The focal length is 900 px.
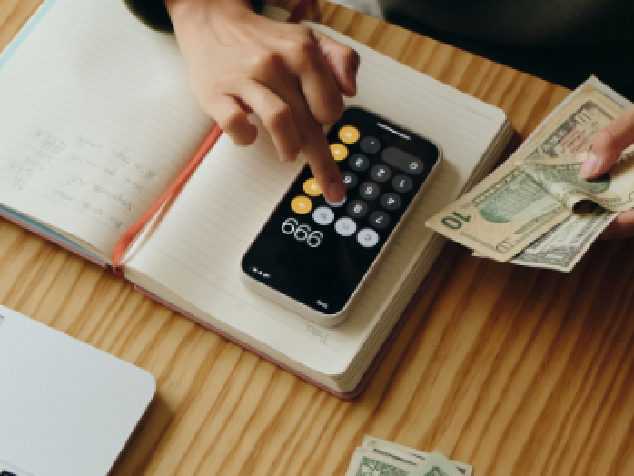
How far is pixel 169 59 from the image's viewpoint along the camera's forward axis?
735mm

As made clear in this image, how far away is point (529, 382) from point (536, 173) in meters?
0.15

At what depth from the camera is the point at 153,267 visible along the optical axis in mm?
633

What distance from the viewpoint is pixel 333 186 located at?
0.65 meters

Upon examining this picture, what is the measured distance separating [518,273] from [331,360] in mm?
166

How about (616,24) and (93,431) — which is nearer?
(93,431)

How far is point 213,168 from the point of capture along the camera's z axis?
681 mm

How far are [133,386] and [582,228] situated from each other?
0.33 m

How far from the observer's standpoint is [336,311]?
2.02ft

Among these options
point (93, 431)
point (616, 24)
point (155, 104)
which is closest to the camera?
point (93, 431)

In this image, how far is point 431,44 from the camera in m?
0.78

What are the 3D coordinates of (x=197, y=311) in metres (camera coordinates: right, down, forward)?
(-0.09, 0.05, 0.64)

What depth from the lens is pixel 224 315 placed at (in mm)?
629

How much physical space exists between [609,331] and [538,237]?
9 cm

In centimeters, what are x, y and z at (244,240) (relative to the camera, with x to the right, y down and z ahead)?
(-5, 0, 65)

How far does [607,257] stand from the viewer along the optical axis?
27.4 inches

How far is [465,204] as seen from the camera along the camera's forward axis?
66 cm

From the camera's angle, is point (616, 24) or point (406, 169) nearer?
point (406, 169)

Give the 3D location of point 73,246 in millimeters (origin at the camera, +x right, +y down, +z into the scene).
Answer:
(-183, 6, 661)

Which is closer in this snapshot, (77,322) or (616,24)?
(77,322)

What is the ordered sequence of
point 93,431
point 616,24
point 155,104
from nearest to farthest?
point 93,431, point 155,104, point 616,24

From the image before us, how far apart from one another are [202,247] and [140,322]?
7 cm

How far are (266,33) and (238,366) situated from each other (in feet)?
0.86
